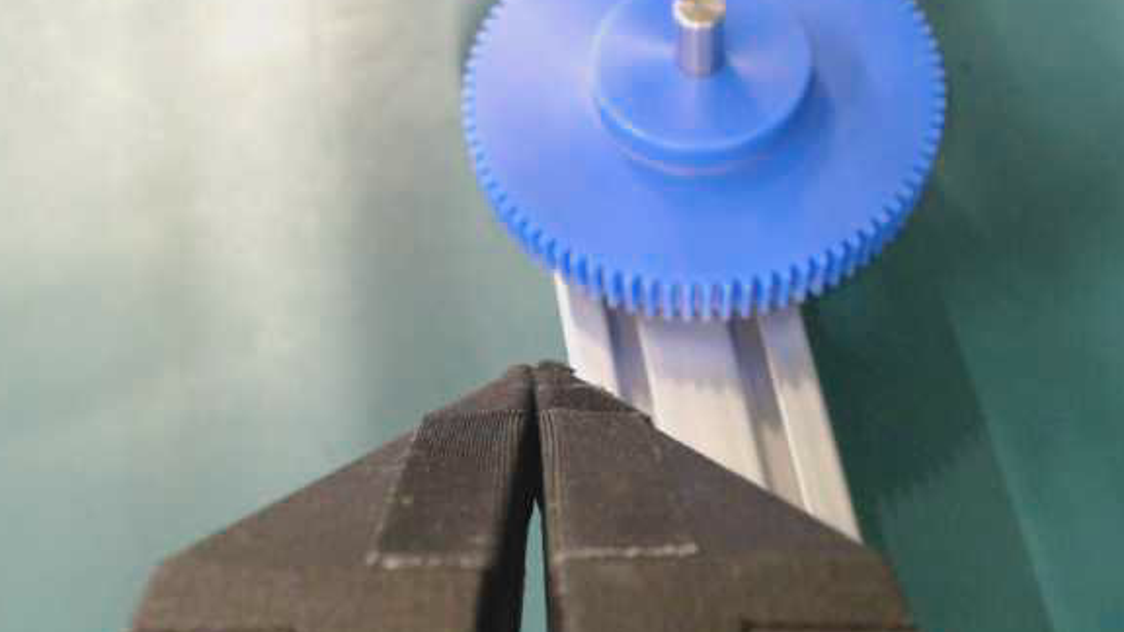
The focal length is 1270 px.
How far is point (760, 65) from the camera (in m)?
0.31
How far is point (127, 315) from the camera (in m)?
0.37
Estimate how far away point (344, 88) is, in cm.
39.4
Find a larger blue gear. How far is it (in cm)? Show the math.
Location: (722, 196)
Opposite edges: (479, 177), (936, 51)
Size in the image = √((936 - 479)² + (177 - 51)²) = 474 px
True size ≈ 11.7 cm
Distance from the camera = focal length · true size / size in the image = 1270 · 11.7 / 474 = 31.3 cm
